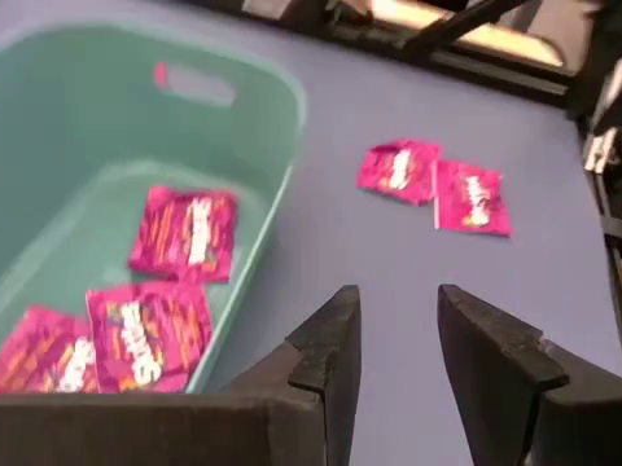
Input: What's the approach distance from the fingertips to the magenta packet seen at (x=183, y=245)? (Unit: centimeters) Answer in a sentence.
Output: Moving straight along its axis, the tool tip reaches the level of the magenta packet seen at (x=183, y=245) after 20.3 centimeters.
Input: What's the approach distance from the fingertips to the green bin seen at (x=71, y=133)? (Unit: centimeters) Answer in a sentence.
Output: Moving straight along its axis, the tool tip reaches the level of the green bin seen at (x=71, y=133) after 22.6 centimeters.
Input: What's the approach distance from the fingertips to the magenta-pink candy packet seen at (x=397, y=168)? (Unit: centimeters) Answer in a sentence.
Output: Moving straight along its axis, the tool tip reaches the level of the magenta-pink candy packet seen at (x=397, y=168) after 32.2 centimeters.
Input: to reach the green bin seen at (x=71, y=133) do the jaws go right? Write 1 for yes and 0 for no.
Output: 0
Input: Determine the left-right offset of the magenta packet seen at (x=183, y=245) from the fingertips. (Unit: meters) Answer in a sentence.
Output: To line the gripper up with the magenta packet seen at (x=183, y=245), it needs to move 0.145 meters left.
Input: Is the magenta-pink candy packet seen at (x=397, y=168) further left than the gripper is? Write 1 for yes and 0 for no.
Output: 0
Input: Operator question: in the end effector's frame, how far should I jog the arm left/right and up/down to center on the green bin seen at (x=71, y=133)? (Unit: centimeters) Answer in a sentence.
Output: Aligning the claw with the green bin seen at (x=71, y=133) in the gripper's frame takes 22.8 centimeters left and 2.2 centimeters up.
